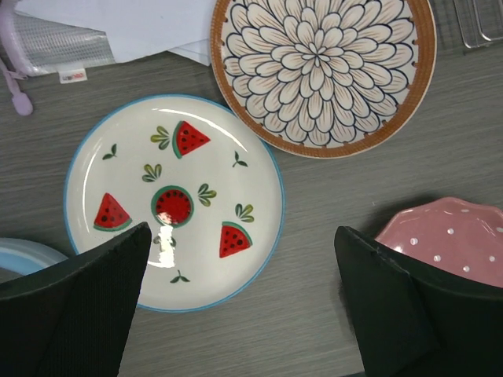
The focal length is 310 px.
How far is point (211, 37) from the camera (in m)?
0.269
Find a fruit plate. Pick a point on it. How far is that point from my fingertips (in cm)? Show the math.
Where the fingertips would meet: pixel (245, 228), depth ≈ 14.9 cm
Fruit plate: pixel (171, 162), depth ≈ 29.9 cm
Ahead = object depth − fingertip depth = 29.9 − 14.9 = 15.0 cm
Right of the fingertips ≈ -7.5 cm
Down from the fingertips ≈ -4.5 cm
Total distance = √(ahead² + right² + down²) = √(15.0² + (-7.5)² + (-4.5)²) = 17.4 cm
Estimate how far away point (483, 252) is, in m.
0.320
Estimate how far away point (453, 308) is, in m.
0.064
